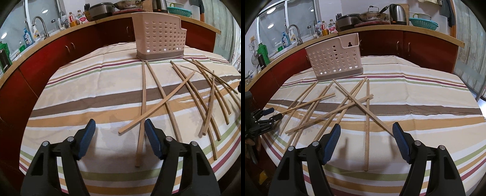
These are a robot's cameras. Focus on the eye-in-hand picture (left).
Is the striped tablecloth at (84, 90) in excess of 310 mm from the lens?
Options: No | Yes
No
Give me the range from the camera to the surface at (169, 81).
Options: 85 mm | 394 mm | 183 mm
183 mm
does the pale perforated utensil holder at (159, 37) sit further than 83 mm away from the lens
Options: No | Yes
Yes
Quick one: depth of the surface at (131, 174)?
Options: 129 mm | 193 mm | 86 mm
86 mm
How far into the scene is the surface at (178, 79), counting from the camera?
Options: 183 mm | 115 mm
183 mm
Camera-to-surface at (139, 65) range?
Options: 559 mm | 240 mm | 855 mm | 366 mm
240 mm
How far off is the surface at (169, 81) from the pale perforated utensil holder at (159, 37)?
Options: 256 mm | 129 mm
129 mm
